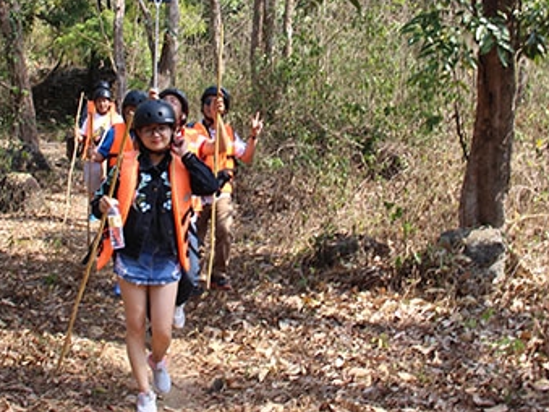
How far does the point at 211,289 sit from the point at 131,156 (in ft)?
8.54

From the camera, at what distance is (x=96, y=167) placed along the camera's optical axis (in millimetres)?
7449

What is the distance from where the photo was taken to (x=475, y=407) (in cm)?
463

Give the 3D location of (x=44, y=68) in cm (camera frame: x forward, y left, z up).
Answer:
(2873, 869, 516)

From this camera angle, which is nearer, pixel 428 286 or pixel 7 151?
pixel 428 286

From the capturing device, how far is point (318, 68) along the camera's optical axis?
10133 mm

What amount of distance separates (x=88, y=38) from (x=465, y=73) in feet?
50.7

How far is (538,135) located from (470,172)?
2.32 metres

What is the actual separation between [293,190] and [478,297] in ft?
11.9

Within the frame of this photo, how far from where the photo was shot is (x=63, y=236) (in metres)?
8.87

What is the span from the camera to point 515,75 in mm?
6290

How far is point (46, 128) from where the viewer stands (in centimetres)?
2368

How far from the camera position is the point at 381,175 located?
30.0 ft

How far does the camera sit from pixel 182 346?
19.1 ft

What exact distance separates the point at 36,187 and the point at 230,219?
4.43 m

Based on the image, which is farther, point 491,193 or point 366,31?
point 366,31

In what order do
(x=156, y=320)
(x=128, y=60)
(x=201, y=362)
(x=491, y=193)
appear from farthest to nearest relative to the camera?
(x=128, y=60), (x=491, y=193), (x=201, y=362), (x=156, y=320)

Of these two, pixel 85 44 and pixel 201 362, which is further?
pixel 85 44

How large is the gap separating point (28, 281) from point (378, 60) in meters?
5.16

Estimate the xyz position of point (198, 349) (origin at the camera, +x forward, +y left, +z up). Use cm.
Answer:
(577, 56, -104)

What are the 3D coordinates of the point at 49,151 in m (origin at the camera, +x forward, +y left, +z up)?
(18.00, 5.29, 1.27)

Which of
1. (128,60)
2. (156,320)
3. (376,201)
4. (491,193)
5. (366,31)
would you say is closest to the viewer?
(156,320)

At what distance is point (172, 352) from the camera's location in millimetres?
5690
